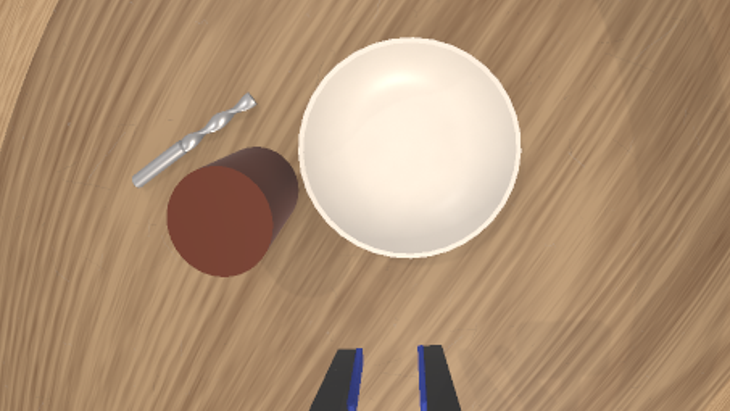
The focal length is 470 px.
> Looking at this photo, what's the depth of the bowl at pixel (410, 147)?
292mm
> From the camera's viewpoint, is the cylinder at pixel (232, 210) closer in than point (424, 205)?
yes
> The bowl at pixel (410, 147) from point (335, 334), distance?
142mm
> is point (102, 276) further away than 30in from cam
no
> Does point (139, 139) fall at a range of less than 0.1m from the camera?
no
